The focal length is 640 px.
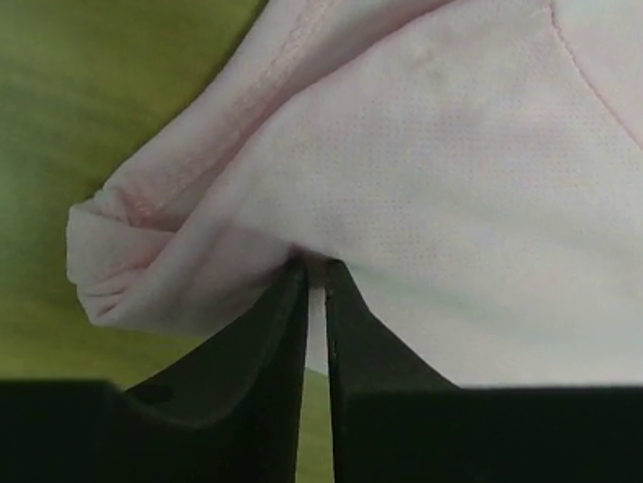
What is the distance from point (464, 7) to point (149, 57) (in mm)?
68

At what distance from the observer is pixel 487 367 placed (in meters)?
0.180

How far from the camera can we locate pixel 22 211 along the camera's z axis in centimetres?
13.4

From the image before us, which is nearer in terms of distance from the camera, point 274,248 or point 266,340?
point 266,340

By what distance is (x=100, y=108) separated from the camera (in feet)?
0.426

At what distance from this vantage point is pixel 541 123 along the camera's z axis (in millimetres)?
147

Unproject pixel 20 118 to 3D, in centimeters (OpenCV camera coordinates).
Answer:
(-6.0, -2.5, 12.7)

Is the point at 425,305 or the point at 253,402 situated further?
the point at 425,305

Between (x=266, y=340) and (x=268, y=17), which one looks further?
(x=268, y=17)

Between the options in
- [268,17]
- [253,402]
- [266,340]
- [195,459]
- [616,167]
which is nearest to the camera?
[195,459]

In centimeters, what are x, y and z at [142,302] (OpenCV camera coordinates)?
(-3.9, 1.3, 14.1)

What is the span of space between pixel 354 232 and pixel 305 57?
0.041m

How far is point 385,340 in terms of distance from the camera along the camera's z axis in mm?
97

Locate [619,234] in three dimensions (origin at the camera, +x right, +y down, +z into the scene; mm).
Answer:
(79, -2, 166)

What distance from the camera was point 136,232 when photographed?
138 millimetres

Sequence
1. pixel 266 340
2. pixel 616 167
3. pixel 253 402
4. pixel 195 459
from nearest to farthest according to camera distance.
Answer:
pixel 195 459 → pixel 253 402 → pixel 266 340 → pixel 616 167

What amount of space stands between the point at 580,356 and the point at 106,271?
133mm

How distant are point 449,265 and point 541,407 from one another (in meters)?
0.126

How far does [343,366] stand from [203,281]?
6.5 centimetres

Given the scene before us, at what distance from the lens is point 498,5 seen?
0.136 metres

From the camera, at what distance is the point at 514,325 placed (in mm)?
174

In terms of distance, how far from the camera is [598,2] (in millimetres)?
141

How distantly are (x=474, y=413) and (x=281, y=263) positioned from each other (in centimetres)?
11.6
